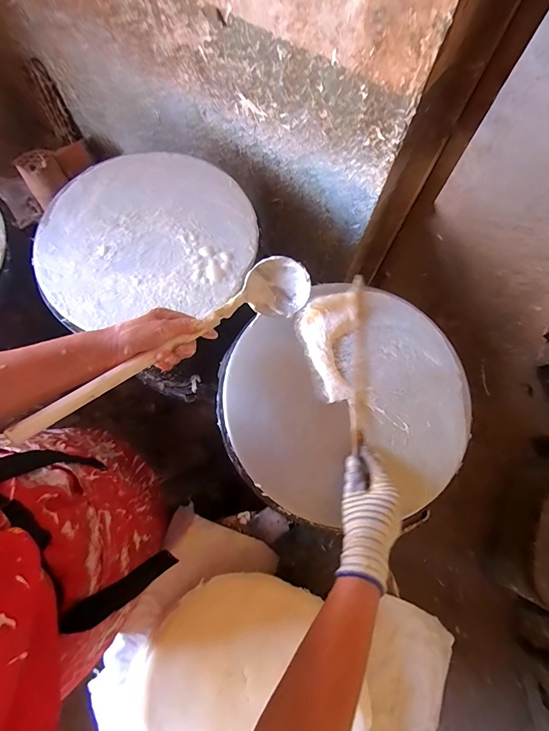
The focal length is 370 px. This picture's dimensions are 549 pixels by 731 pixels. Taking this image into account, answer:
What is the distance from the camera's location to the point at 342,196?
723 millimetres

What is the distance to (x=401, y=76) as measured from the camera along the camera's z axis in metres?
0.494

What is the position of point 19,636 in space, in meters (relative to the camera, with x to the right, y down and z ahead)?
(-0.158, 0.168, 0.228)

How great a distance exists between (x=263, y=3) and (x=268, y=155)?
0.246 metres

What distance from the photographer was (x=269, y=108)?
65.6cm

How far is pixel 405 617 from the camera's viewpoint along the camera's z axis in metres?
0.678

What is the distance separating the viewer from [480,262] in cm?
164.2

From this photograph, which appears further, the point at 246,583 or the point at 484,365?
the point at 484,365

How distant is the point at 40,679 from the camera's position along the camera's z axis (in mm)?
234

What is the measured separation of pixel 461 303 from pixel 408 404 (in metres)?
1.194

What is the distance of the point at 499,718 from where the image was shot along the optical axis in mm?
1153

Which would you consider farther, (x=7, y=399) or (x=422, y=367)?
(x=422, y=367)

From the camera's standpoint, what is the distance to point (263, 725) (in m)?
0.328

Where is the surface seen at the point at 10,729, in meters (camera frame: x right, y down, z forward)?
(-0.141, 0.195, 0.197)

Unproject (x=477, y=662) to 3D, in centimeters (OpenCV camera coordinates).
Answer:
(65.5, 96.0, 118.9)

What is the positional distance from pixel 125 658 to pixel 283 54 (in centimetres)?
104.0

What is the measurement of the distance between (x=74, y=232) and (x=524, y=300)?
169.6 cm

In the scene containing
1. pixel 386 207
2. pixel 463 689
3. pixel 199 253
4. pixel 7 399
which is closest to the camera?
pixel 7 399

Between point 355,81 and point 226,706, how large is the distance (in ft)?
3.189

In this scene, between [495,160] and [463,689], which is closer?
[463,689]

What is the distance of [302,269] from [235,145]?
0.445 m

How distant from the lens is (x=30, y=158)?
101.6 cm

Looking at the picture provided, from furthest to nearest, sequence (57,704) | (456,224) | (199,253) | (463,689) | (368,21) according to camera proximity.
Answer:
(456,224)
(463,689)
(199,253)
(368,21)
(57,704)
